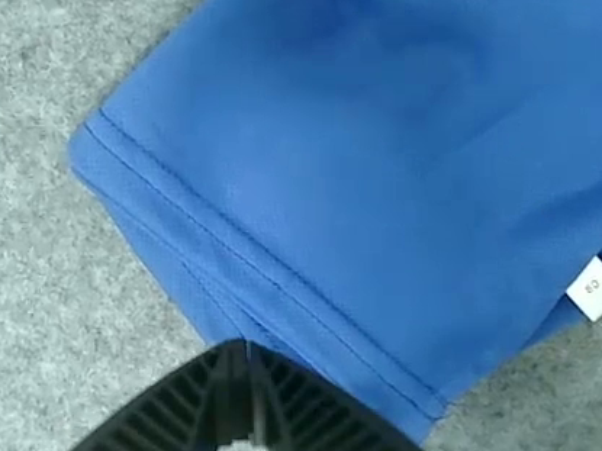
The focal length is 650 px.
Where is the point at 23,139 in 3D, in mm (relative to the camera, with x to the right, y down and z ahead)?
(-90, -28, 213)

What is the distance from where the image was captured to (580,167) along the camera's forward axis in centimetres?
20.7

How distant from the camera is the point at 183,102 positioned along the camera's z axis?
0.206 metres

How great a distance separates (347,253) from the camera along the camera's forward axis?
0.701ft

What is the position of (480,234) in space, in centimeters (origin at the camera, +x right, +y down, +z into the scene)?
(5.8, 0.3, 21.2)

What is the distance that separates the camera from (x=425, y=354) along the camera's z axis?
21.7 cm

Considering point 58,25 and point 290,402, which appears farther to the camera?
point 58,25

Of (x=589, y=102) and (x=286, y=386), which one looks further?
(x=589, y=102)

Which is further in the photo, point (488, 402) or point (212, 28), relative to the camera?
point (488, 402)

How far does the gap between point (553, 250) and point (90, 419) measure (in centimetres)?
16.8

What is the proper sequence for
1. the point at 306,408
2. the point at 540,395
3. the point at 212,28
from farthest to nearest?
1. the point at 540,395
2. the point at 212,28
3. the point at 306,408

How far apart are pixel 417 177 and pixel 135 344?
0.362ft

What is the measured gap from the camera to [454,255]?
213 millimetres

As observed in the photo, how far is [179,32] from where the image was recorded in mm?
202

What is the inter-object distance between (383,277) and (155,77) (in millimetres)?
96

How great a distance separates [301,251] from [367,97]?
2.09 inches

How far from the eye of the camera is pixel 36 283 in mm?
221

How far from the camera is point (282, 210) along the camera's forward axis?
212mm

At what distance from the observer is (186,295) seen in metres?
0.218

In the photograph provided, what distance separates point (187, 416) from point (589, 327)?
6.39 inches

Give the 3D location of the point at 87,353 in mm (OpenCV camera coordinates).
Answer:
(-74, 44, 225)

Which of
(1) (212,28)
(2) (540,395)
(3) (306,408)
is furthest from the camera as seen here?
(2) (540,395)

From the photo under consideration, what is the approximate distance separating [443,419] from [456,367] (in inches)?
0.83
